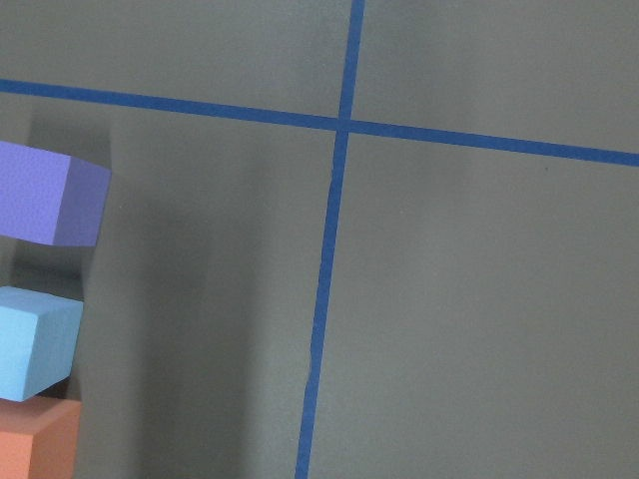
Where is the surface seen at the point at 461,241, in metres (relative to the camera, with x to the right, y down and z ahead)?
(0.111, 0.003, 0.362)

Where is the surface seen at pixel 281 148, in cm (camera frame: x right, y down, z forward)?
(-3.0, -7.0, 36.1)

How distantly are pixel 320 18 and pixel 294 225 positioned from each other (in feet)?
0.538

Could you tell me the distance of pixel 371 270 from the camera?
1.185 ft

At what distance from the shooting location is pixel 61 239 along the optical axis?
0.308 meters

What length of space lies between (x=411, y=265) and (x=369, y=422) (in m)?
0.127

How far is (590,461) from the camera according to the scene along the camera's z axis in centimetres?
36.1

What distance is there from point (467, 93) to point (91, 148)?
0.978 feet

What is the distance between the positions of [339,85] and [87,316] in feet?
0.880

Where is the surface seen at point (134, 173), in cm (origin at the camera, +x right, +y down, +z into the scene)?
(-14.5, -5.1, 36.0)

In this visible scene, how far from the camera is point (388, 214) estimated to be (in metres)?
0.361

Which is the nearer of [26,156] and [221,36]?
[26,156]

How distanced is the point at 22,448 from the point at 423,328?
0.288 meters

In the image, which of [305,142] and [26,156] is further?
[305,142]

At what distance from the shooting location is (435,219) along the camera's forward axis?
1.187 ft

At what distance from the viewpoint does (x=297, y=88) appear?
0.361 metres

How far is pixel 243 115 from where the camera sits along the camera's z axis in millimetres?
361

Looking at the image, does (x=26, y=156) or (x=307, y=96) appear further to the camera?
(x=307, y=96)

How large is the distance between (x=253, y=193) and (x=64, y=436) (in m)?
0.228

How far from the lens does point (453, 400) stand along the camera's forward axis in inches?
14.21

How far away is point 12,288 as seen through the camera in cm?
35.3
